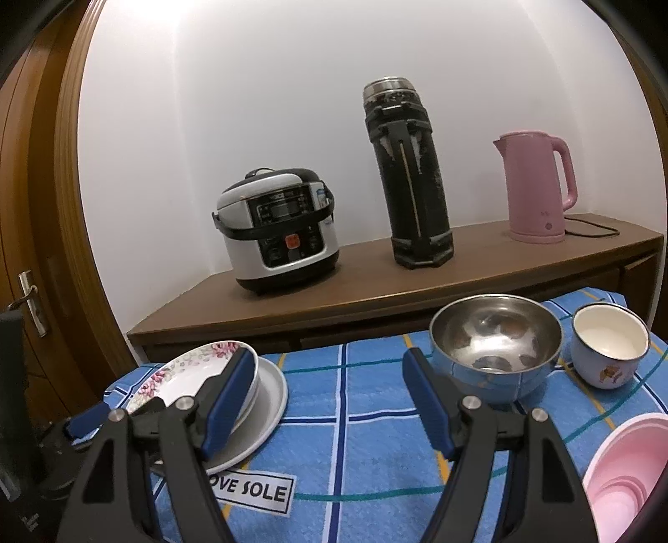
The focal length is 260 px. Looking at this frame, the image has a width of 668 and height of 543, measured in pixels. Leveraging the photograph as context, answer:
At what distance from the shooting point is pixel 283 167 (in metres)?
0.66

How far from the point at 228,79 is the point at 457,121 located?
715 millimetres

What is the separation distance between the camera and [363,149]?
24.54 inches

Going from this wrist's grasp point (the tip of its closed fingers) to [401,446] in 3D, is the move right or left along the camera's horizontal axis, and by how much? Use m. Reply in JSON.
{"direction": "right", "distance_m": 0.058}

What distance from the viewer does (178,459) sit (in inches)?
1.94

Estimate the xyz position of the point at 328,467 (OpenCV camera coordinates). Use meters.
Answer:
(0.002, 0.139, 0.161)

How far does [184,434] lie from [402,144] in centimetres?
39.7

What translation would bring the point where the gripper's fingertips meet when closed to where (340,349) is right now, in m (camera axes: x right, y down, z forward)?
(0.018, 0.044, 0.186)

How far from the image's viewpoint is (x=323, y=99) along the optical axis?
0.58 metres

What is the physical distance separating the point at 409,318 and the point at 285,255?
213 mm

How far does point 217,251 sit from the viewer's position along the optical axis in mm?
764

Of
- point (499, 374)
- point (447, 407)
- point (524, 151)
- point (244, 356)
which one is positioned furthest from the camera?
point (524, 151)

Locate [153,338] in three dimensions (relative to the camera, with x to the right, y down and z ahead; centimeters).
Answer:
(-33.3, 10.2, 40.5)

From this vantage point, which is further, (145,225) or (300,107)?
(300,107)

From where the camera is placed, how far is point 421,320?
0.33m

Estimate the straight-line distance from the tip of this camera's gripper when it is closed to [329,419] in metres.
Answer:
0.12

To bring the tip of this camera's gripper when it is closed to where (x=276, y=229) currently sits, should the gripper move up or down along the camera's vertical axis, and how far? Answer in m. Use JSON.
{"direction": "up", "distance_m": 0.124}

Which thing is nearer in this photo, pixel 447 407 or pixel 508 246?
pixel 447 407

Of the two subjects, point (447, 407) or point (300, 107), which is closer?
point (447, 407)

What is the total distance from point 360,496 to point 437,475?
5.6 cm

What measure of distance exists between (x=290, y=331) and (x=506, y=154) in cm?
54.1

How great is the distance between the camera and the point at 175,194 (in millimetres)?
628

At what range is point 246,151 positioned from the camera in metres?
0.65

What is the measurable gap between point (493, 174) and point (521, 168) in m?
0.28

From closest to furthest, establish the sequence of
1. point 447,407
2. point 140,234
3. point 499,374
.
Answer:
point 447,407 → point 499,374 → point 140,234

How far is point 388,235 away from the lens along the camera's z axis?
69.6 cm

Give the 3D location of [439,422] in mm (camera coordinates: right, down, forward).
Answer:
(37, 45, 70)
